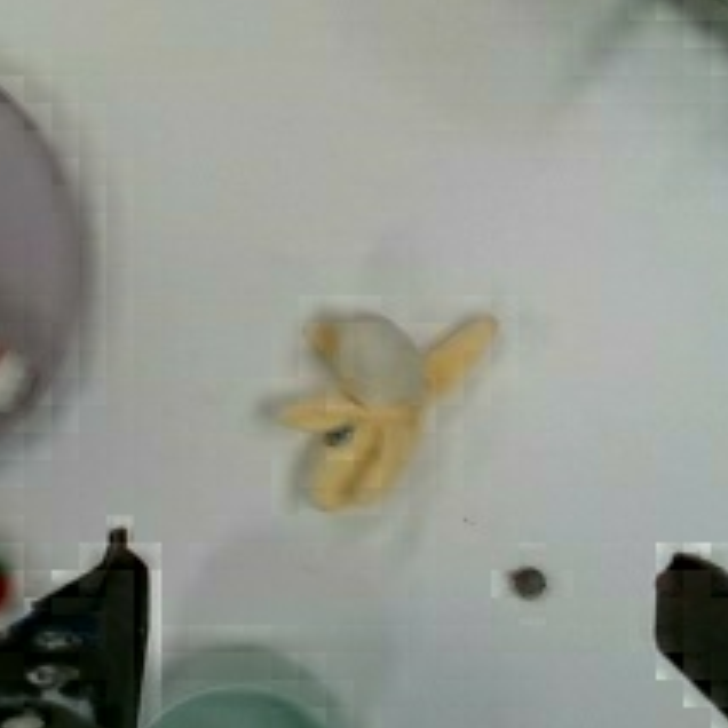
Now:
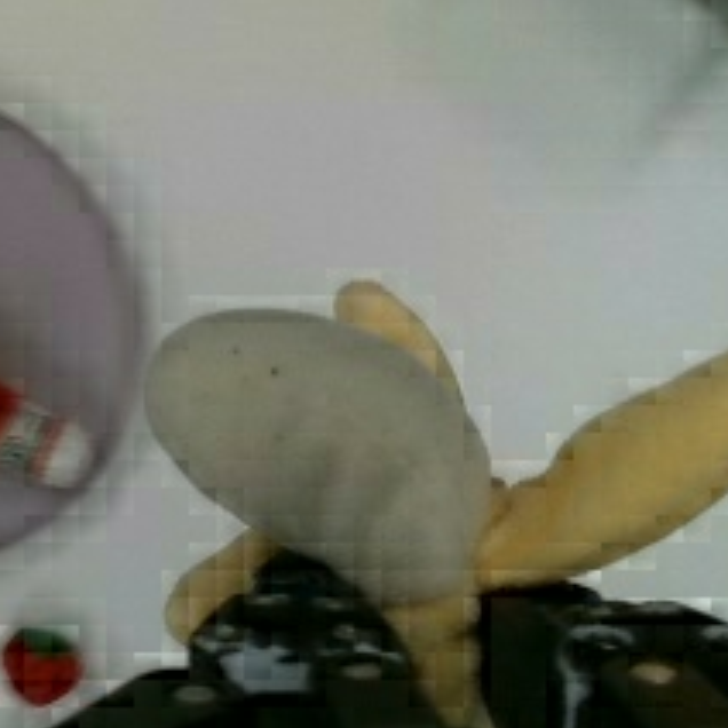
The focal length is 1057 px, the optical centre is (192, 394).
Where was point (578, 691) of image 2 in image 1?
on the gripper
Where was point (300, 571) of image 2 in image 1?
on the gripper
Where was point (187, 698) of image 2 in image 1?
on the gripper
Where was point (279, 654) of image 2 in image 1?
on the gripper
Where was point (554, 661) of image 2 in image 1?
on the gripper
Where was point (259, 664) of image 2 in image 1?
on the gripper
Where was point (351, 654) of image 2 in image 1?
on the gripper
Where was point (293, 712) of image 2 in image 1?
on the gripper
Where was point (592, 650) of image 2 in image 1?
on the gripper
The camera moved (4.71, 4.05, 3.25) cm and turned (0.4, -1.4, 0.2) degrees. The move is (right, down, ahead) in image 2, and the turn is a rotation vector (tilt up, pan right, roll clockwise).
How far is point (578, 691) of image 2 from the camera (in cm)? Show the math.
Same point in image 1: it moves with the camera, so can't triangulate
Depth ~ 12.8 cm
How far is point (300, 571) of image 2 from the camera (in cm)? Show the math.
Same point in image 1: it moves with the camera, so can't triangulate
Depth ~ 14.8 cm
